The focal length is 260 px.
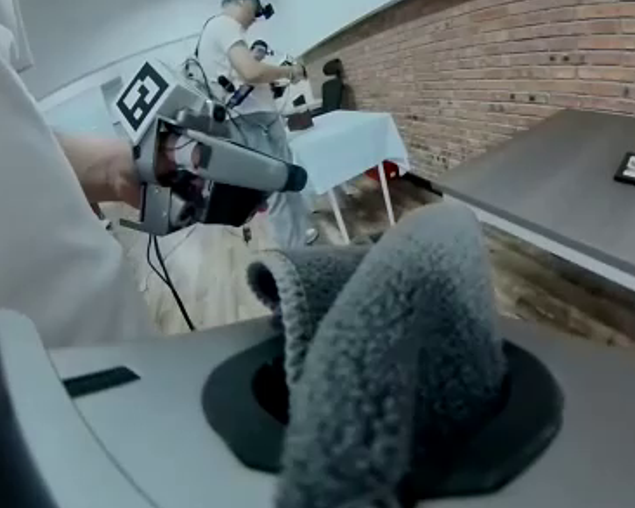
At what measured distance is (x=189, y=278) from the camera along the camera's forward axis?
2.22m

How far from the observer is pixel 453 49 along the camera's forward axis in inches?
39.82

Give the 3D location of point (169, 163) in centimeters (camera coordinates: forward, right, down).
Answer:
(22.5, -13.6, -7.2)

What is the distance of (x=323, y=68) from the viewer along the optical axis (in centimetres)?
249.2

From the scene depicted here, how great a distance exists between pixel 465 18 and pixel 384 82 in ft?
3.28

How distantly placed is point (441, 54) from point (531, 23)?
617 mm

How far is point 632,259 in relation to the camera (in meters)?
0.22

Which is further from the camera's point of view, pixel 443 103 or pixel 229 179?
pixel 443 103

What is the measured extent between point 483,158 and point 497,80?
0.78 m

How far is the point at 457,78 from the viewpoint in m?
1.11

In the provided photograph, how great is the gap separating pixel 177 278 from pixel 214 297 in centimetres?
59.9

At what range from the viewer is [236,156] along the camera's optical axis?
212mm

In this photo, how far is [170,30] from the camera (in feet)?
8.80

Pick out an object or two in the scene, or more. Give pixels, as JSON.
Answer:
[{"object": "grey fluffy cloth", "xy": [394, 382]}]

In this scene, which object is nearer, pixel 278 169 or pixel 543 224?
pixel 278 169

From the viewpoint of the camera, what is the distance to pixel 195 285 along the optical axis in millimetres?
2121

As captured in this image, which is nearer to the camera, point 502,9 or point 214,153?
point 214,153

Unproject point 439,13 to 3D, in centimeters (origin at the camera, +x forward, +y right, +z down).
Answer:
(93.5, 60.8, -130.7)
